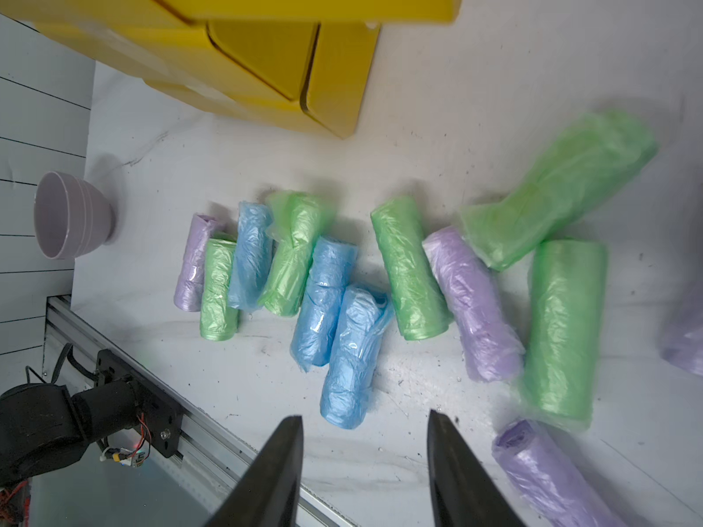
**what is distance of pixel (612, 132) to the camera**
166 mm

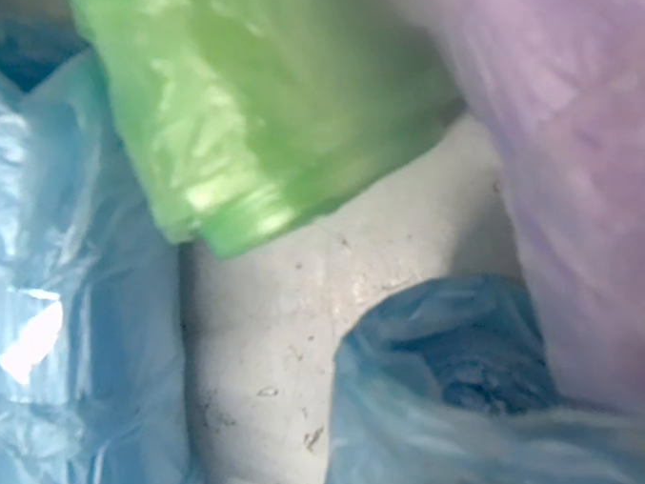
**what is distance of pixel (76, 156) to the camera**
100 mm

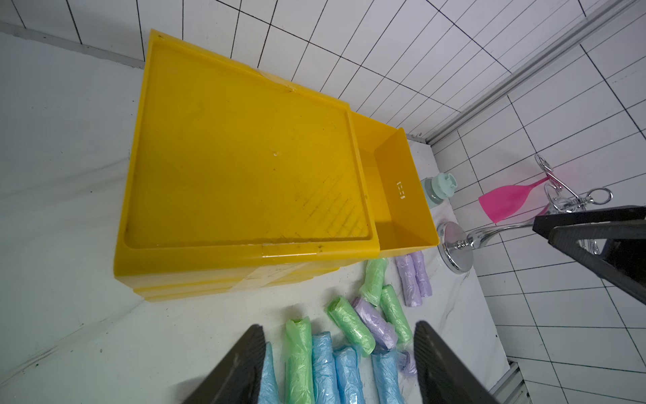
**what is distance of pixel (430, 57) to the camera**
557 mm

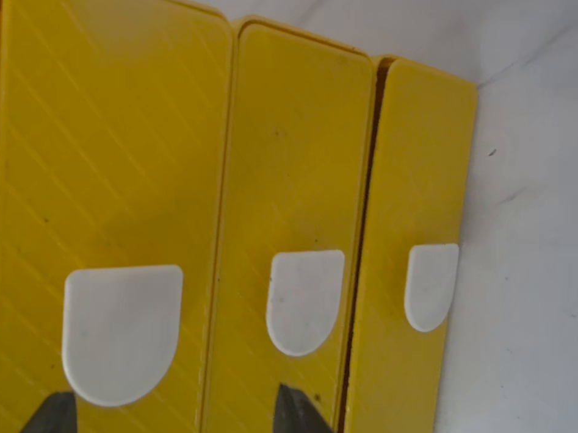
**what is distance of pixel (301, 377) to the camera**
175 mm

